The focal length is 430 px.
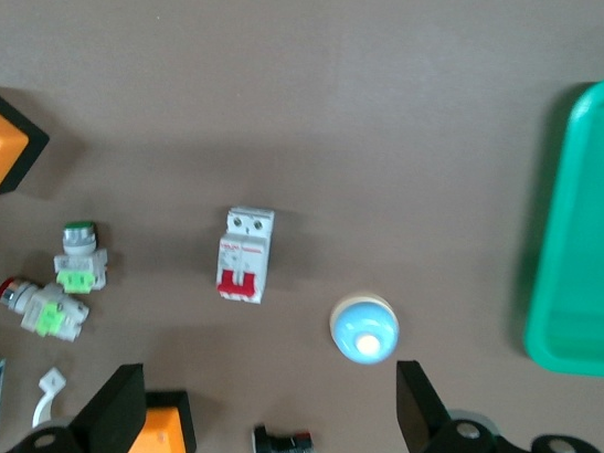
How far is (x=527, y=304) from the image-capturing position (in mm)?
416

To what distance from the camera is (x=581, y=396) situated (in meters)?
0.440

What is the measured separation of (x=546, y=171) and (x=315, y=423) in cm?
34.1

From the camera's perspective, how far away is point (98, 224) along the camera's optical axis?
41.4cm

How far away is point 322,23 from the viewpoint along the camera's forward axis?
0.359 meters

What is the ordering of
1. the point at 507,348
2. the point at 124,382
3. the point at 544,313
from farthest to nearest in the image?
the point at 507,348 > the point at 544,313 > the point at 124,382

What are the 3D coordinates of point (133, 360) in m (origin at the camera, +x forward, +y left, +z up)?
(0.452, 0.179, -0.142)

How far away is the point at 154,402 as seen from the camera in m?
0.442

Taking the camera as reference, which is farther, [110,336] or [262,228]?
[110,336]

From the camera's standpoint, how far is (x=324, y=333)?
43.4cm

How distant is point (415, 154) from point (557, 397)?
293 mm

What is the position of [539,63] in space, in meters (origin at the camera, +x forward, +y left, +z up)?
(0.360, -0.203, 0.140)

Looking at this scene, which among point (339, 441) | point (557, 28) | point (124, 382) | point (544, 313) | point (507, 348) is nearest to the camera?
point (124, 382)

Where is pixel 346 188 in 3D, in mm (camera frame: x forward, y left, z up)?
(395, -41, 35)

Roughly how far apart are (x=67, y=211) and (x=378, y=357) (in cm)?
32.8

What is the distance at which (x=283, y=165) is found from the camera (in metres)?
0.392

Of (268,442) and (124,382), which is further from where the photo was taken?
(268,442)

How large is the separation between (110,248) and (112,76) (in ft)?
0.534

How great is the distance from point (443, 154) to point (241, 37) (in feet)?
0.677

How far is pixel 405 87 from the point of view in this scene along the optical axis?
370 mm

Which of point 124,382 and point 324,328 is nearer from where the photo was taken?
point 124,382

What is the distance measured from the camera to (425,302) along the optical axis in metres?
0.420

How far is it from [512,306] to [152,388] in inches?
14.94
